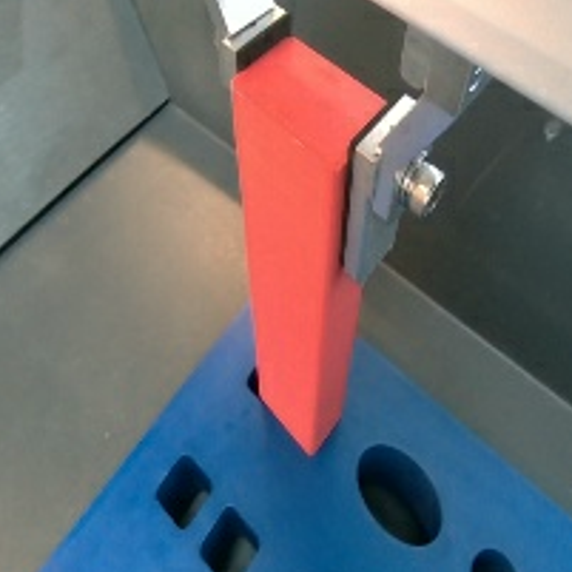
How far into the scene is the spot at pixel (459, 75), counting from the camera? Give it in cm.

9.7 centimetres.

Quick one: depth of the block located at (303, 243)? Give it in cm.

It's about 13.4 centimetres away.

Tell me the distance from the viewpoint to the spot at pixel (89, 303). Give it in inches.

Looks like 13.3 inches.

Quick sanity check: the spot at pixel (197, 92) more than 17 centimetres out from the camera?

yes

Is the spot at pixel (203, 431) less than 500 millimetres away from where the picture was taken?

yes

